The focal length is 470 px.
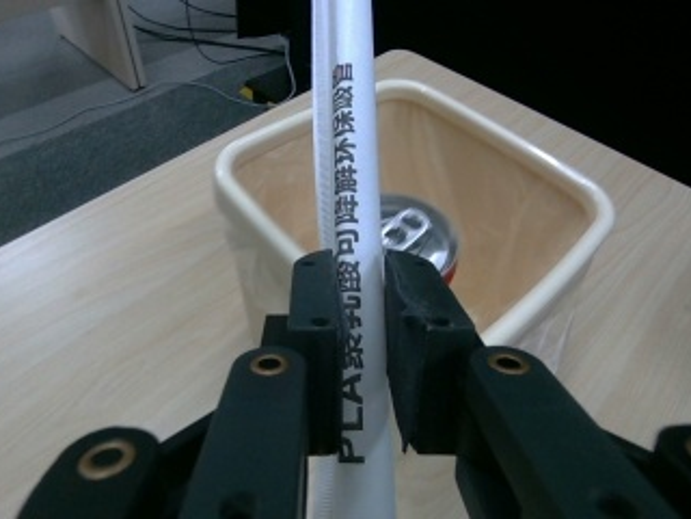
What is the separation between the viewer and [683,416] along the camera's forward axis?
0.34m

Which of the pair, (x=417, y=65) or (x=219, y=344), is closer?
(x=219, y=344)

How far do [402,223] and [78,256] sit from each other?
0.29 metres

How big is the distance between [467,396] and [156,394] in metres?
0.28

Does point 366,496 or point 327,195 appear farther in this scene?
point 327,195

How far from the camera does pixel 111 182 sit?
4.424ft

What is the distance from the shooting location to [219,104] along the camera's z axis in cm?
164.5

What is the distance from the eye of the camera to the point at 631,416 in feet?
1.08

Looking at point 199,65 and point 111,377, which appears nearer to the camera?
point 111,377

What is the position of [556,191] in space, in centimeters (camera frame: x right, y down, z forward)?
(11.5, -3.7, 26.1)

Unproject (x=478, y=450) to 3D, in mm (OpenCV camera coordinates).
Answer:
(20, 29, 72)

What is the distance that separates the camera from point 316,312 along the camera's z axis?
0.269 feet

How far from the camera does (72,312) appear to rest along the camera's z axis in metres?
0.33

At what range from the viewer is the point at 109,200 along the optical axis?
0.41 metres

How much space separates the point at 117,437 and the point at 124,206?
0.39 metres

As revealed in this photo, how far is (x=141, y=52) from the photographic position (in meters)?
1.82

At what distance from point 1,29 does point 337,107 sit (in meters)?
2.39
